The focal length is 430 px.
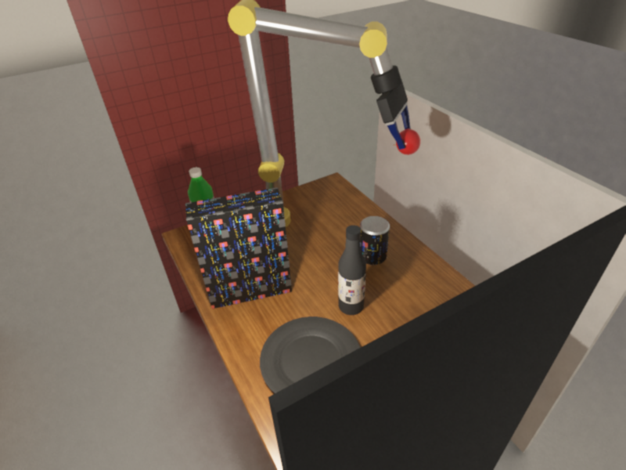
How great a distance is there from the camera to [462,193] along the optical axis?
122.6cm

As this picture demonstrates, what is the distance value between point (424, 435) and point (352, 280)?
0.324 metres

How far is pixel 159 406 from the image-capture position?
5.165ft

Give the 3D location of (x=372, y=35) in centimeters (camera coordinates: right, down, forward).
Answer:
(12.5, -42.0, 90.7)

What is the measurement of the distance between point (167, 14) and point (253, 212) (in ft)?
2.479

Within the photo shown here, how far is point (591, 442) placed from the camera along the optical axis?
141.7cm

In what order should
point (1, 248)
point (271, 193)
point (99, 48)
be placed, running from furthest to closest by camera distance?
point (1, 248) → point (99, 48) → point (271, 193)

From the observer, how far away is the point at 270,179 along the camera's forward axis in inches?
44.78

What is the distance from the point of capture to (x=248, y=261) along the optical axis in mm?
957

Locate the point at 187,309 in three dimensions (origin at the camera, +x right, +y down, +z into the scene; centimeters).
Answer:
(-56.1, 33.4, 191.9)

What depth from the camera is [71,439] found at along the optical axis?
58.78 inches

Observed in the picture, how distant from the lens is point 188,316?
189.3 cm

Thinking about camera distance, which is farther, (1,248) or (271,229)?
(1,248)

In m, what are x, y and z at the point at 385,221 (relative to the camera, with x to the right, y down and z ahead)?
(0.182, -0.034, 1.078)

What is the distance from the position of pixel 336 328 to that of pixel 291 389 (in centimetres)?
50.0

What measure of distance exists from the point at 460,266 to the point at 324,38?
0.802m

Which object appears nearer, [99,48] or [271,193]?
[271,193]

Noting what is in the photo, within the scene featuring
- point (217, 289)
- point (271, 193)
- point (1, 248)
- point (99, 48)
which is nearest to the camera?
point (271, 193)

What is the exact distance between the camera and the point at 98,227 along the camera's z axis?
240.5 cm

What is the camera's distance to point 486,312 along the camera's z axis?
578 millimetres

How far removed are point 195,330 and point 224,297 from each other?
913 millimetres

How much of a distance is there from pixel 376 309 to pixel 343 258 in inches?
7.06
